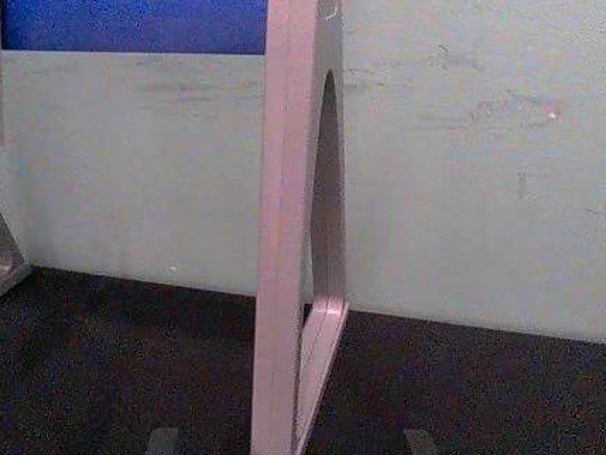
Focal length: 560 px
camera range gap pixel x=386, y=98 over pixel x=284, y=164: 5 inches.
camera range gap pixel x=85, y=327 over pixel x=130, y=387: 2 inches.
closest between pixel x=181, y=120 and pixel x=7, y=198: Pixel x=181, y=120.
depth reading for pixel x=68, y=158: 17 inches.
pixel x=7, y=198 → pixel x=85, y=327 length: 6 inches.
